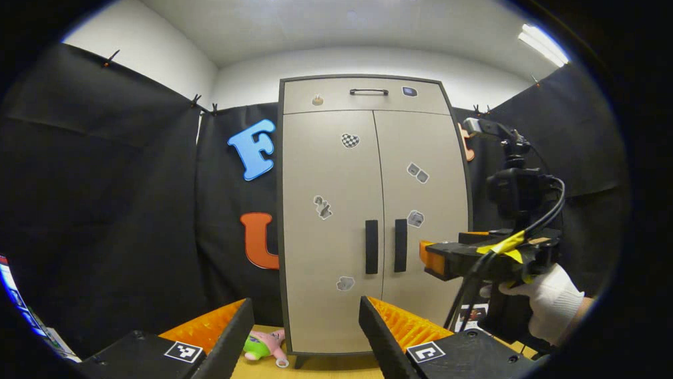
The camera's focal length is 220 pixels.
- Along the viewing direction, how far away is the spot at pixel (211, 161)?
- 96.6 cm.
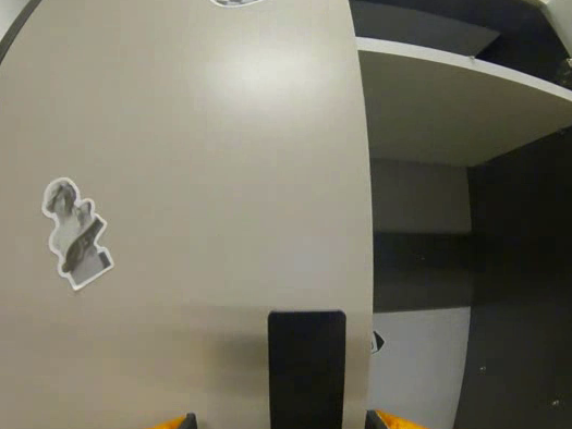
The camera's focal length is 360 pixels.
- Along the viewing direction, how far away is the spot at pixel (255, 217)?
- 17.0 cm.
